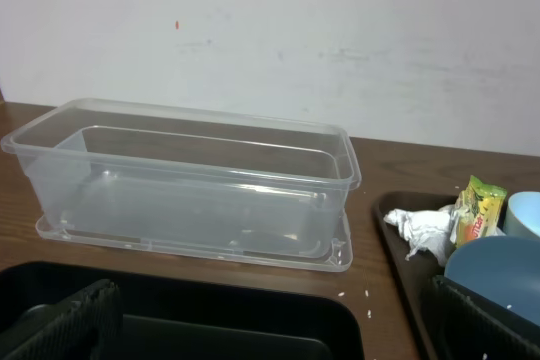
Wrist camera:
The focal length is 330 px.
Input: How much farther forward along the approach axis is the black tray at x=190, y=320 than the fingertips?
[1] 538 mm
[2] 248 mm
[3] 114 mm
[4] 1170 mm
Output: [3]
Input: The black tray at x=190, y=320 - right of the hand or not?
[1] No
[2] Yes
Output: [1]
